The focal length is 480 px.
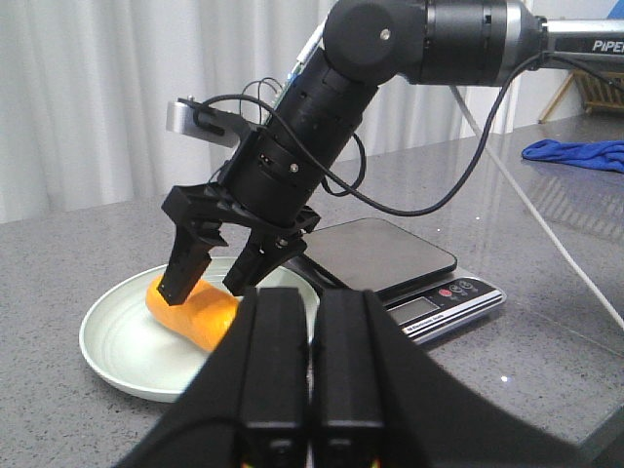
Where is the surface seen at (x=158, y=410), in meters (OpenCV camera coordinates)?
(-0.109, 0.141, 0.342)

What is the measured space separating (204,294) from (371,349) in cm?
33.2

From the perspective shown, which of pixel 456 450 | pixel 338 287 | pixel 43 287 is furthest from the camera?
pixel 43 287

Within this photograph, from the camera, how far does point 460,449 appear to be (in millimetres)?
61

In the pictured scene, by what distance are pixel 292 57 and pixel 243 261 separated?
557 mm

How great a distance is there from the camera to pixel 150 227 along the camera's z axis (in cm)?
65.2

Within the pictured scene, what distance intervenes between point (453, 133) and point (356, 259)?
773 mm

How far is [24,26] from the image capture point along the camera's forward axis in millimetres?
629

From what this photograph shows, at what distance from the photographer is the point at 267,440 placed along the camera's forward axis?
7.3 cm

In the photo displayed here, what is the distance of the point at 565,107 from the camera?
4.500 feet

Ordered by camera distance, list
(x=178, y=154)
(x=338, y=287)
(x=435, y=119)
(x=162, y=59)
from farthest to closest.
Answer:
(x=435, y=119)
(x=178, y=154)
(x=162, y=59)
(x=338, y=287)

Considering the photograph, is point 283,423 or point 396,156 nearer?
point 283,423

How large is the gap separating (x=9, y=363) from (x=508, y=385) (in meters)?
0.396

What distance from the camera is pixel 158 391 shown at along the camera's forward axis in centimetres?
32.2

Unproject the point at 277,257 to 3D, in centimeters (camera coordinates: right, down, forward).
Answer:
(-2.9, 3.7, 38.8)

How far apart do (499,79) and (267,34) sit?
21.19 inches

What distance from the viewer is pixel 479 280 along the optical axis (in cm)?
47.8

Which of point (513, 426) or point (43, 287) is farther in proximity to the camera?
point (43, 287)

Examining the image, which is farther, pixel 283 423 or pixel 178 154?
pixel 178 154

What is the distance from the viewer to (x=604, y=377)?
1.243ft

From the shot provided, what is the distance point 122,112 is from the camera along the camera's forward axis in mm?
704

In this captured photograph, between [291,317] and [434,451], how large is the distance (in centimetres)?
4.5

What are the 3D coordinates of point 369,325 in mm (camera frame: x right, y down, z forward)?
(12, 23, 100)
